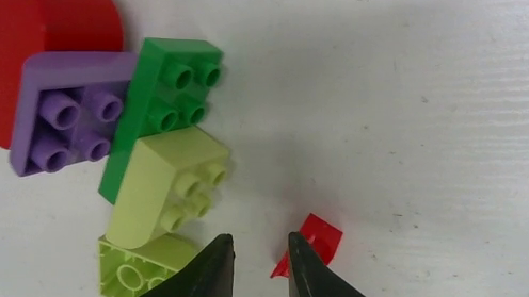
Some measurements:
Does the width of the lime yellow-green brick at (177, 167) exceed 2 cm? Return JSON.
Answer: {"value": true}
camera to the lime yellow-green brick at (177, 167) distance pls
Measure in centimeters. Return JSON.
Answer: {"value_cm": 14.0}
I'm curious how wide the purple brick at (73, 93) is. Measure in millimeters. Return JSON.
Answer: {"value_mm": 28}
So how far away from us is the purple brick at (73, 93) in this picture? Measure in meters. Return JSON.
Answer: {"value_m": 0.127}
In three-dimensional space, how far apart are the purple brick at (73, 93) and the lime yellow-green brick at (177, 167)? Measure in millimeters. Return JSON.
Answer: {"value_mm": 39}
